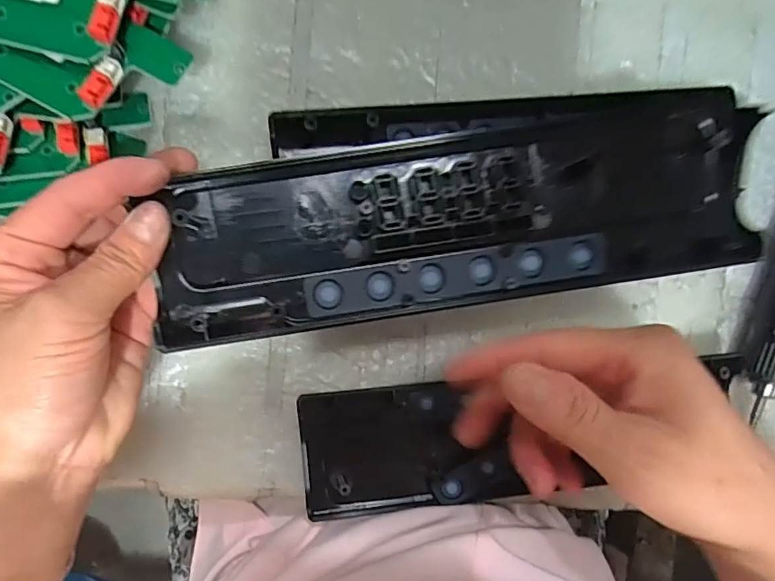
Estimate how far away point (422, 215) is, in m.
0.213
